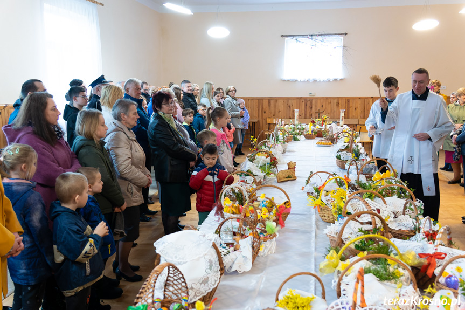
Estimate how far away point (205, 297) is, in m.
1.51
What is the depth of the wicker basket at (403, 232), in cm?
191.2
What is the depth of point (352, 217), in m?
1.69
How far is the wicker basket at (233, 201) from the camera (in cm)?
231.2
